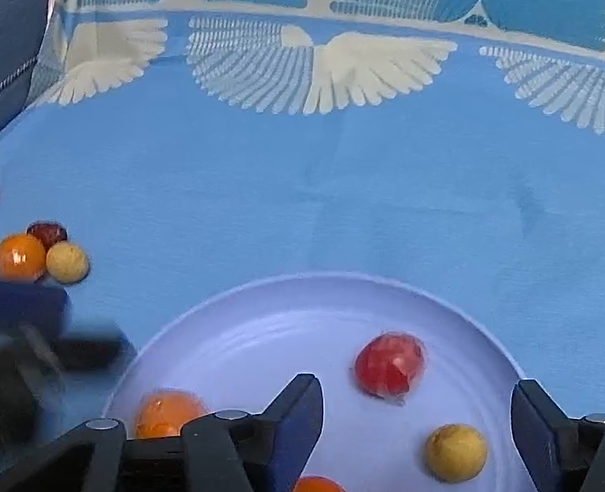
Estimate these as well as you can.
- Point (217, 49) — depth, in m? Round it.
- 0.59 metres
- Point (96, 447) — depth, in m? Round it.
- 0.09 metres
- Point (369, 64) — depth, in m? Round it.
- 0.53 metres
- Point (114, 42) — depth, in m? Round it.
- 0.61 metres
